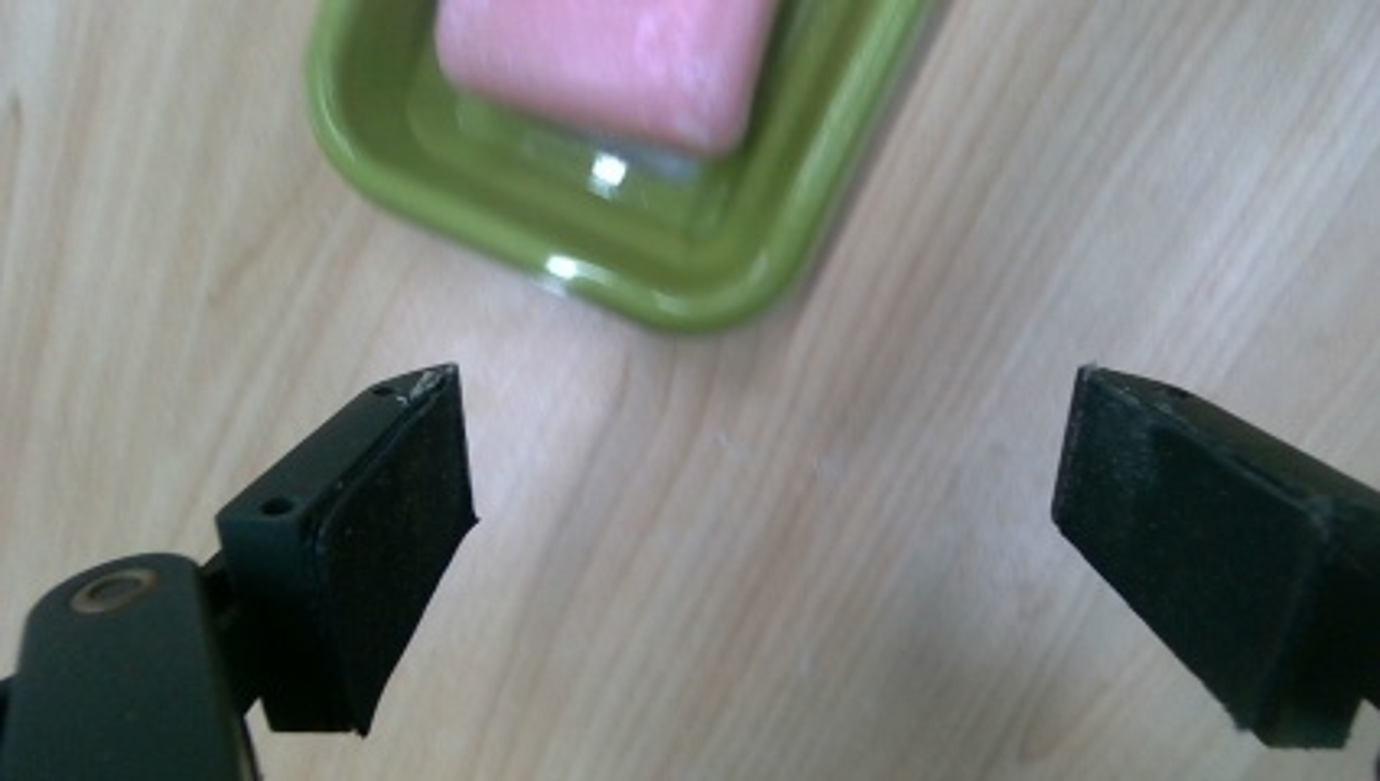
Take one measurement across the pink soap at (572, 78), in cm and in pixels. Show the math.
Physical size ≈ 4.9 cm
Edges: (454, 78), (756, 78)
Size in pixels = 756 - 454 = 302 px
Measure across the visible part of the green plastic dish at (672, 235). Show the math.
Physical size ≈ 8.7 cm
Edges: (336, 165), (854, 165)
Size in pixels = 854 - 336 = 518 px
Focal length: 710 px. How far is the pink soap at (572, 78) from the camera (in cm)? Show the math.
Distance = focal length × physical size / size in pixels = 710 × 4.9 / 302 = 11.5 cm
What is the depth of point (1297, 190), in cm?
14.3
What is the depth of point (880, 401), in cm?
15.9
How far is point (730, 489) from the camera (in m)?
0.166
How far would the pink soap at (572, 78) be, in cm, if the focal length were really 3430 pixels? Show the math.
Distance = focal length × physical size / size in pixels = 3430 × 4.9 / 302 = 55.7 cm
